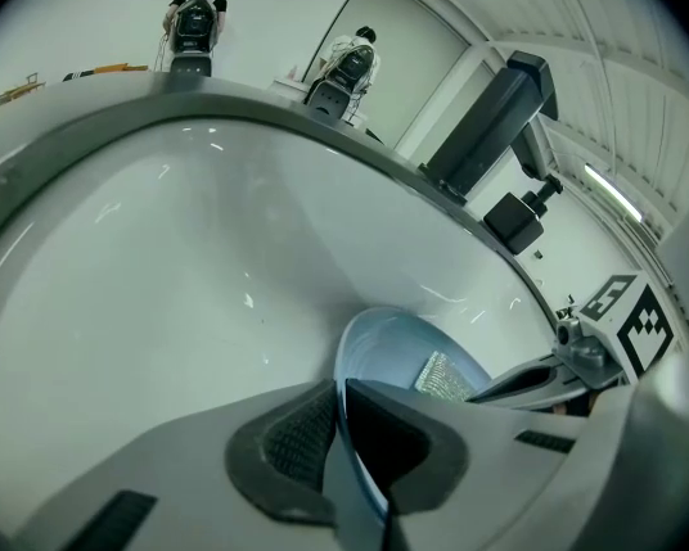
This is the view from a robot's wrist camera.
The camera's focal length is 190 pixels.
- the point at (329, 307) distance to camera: 17.1 centimeters
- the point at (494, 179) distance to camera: 283.4 centimeters
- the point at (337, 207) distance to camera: 13.5 centimeters
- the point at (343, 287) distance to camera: 17.1 centimeters
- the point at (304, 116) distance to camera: 9.9 centimeters
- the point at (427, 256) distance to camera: 18.9 centimeters
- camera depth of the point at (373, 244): 16.2 centimeters
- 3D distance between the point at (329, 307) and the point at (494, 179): 418.7 centimeters
